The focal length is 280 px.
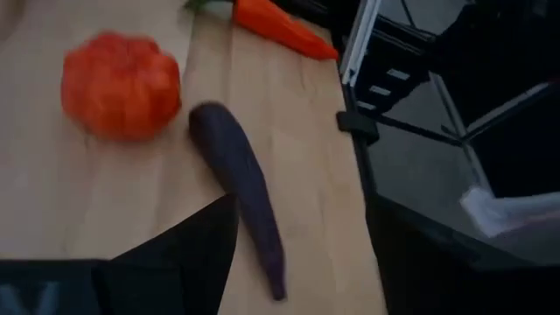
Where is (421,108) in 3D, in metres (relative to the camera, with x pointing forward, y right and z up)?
(2.184, 1.080, 0.404)

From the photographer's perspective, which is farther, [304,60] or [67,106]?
[304,60]

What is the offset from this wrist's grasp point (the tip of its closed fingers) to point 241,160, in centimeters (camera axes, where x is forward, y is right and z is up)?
(11.0, -4.1, 1.9)

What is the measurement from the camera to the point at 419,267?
0.243 feet

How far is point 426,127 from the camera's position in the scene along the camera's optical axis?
2.084 metres

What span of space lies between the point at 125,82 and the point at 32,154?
0.266ft

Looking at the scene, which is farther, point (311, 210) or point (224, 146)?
point (311, 210)

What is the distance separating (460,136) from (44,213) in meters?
2.586

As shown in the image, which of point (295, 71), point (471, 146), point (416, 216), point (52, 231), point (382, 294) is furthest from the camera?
point (471, 146)

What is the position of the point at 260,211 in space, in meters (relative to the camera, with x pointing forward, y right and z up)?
(0.213, -0.016, -0.038)

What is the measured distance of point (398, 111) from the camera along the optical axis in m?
2.023

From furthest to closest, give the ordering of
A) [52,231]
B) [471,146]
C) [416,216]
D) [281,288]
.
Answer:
[471,146], [281,288], [52,231], [416,216]

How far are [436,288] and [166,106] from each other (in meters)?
0.195

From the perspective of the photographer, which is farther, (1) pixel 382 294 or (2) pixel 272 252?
(1) pixel 382 294

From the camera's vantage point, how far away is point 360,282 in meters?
0.251

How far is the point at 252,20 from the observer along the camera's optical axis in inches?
13.13

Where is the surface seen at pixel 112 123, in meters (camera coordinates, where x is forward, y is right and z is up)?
(0.189, -0.114, 0.024)

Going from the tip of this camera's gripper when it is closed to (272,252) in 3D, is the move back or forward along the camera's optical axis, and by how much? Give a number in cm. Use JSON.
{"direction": "forward", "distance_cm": 10.1}

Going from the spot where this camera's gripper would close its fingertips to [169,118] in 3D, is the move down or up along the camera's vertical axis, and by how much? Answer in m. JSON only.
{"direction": "up", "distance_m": 0.051}

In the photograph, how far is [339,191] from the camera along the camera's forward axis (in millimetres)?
290

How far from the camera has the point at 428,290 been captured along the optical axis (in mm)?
71

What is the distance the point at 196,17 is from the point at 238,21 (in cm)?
4.8

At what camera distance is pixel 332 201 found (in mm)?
280

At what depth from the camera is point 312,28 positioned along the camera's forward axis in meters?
0.415

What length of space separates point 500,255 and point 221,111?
205 millimetres

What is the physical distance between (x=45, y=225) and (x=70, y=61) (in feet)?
0.347

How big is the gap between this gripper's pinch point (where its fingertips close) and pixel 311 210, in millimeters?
159
